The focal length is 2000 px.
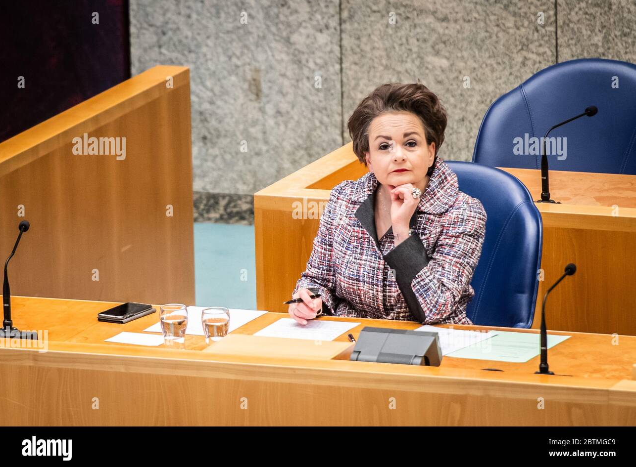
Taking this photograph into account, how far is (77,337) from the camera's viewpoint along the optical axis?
4.78 metres

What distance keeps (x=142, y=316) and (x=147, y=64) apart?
7.77 m

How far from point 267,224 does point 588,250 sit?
4.12 ft

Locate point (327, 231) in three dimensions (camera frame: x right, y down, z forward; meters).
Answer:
(0.03, -0.01, 5.50)

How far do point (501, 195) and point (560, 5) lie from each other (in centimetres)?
553

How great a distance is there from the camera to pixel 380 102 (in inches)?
211

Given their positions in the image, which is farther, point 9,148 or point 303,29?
point 303,29

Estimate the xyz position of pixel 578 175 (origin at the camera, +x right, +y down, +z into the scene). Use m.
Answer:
(1.03, -0.23, 7.88)

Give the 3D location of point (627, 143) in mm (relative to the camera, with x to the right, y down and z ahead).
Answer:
(1293, -378, 8328)

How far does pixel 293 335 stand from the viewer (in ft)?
15.8

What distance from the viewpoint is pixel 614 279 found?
636cm

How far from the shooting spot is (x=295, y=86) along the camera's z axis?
12219mm

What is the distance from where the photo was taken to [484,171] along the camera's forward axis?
224 inches

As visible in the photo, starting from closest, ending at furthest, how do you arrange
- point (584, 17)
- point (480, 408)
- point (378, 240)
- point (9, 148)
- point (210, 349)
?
point (480, 408) → point (210, 349) → point (378, 240) → point (9, 148) → point (584, 17)

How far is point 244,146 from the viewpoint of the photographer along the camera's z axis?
495 inches

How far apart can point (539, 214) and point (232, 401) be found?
1.99 meters

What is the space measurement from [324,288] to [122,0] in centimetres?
462

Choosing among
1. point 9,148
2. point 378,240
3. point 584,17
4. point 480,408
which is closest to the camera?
point 480,408

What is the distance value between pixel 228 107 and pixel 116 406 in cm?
893

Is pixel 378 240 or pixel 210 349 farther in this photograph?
pixel 378 240

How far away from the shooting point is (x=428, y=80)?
38.2ft
